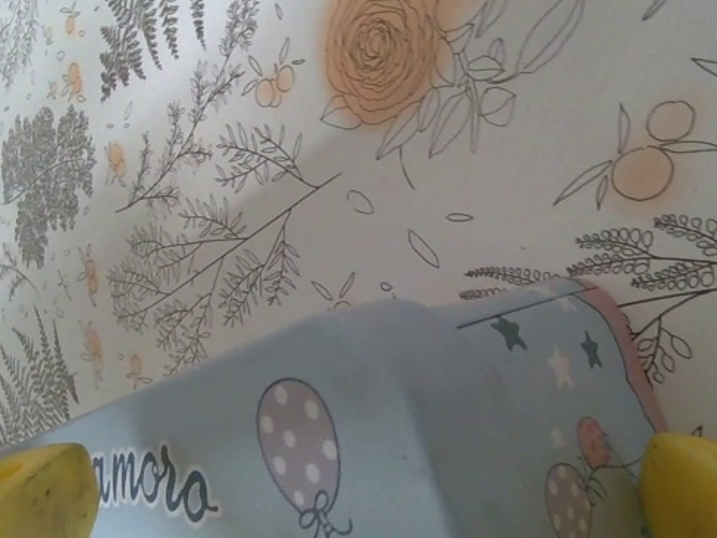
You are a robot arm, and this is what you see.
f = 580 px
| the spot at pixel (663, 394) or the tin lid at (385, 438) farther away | The spot at pixel (663, 394) |
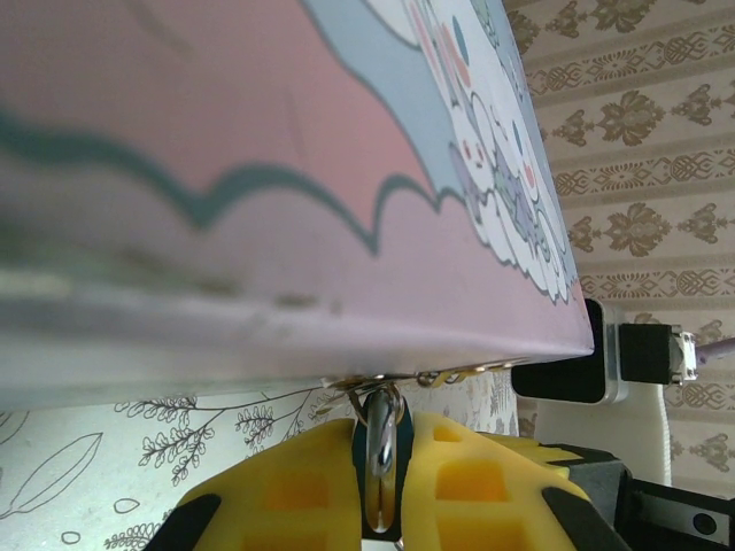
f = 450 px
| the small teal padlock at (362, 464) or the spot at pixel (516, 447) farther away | The spot at pixel (516, 447) |
